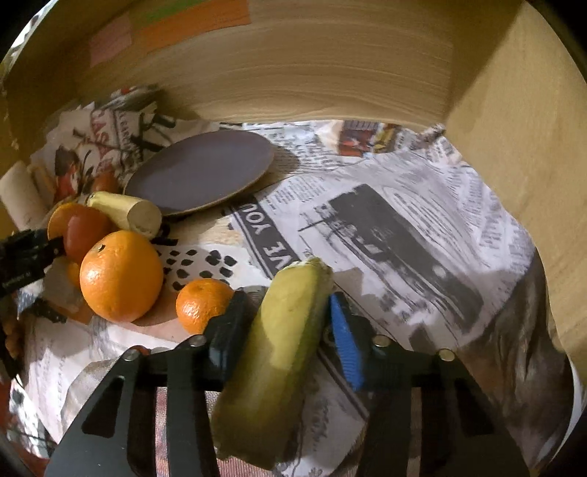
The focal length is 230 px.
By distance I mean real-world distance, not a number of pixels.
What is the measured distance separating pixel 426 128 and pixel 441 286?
287mm

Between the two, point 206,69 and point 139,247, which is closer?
point 139,247

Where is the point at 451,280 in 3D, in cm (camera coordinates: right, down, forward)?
(12.9, 2.9, 14.3)

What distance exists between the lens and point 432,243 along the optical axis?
17.3cm

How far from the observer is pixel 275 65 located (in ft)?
0.872

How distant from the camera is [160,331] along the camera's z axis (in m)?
0.126

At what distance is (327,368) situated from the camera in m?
0.105

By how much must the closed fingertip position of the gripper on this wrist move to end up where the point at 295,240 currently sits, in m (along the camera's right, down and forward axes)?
(0.006, -0.039, 0.053)

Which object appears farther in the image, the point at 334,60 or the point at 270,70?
the point at 270,70

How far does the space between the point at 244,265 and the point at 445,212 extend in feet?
0.704

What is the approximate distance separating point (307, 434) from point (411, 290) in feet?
0.371

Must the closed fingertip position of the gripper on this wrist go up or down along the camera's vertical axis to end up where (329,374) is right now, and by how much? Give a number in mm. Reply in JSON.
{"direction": "down", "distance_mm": 31}

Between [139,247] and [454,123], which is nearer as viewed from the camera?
[139,247]

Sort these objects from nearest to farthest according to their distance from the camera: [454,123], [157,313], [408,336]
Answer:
[408,336] < [157,313] < [454,123]

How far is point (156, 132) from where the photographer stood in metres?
0.296

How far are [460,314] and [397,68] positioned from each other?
0.330 meters

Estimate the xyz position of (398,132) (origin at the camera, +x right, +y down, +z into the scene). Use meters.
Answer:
(0.181, -0.180, 0.305)

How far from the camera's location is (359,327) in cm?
8.5

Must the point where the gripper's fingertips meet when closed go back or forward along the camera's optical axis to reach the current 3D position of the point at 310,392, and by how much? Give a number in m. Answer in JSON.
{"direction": "back", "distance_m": 0.034}

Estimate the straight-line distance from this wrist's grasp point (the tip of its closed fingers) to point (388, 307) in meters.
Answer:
0.064

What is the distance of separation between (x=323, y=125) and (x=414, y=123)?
15.4 centimetres

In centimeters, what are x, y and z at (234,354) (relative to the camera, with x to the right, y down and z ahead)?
(-1.9, 4.2, 7.6)

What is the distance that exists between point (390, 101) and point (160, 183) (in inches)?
13.82

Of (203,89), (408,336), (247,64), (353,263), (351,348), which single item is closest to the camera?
(351,348)

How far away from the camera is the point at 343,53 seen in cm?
23.4

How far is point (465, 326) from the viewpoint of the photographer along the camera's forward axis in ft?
0.369

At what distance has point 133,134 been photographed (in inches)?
10.56
